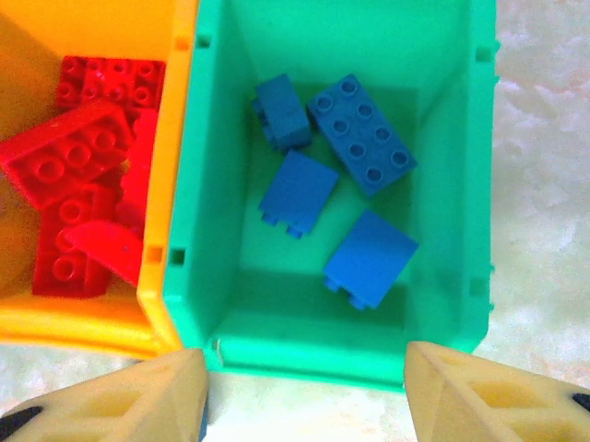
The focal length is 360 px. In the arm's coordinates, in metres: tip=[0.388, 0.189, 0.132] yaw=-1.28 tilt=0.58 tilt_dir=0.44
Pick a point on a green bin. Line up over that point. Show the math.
Green bin: at (442, 56)
Going straight down, the gripper lands at: (324, 312)
Error right in the picture: about 0.063 m
Error up in the picture: about 0.123 m
Picture right, in the arm's axes = (cos(yaw), sin(yaw)) = (cos(-1.28), sin(-1.28)) = (0.287, -0.958)
Picture up, in the arm's axes = (-sin(yaw), cos(yaw)) = (0.958, 0.287)
Move = error right * picture right + error up * picture up = 0.063 * (0.287, -0.958) + 0.123 * (0.958, 0.287) = (0.136, -0.025) m
Goal = tip + move = (0.388, 0.189) + (0.136, -0.025) = (0.524, 0.164) m
Distance to move = sqrt(0.136^2 + (-0.025)^2) = 0.138 m
Lined up already (within 0.02 m)? 0.138 >= 0.02, so no
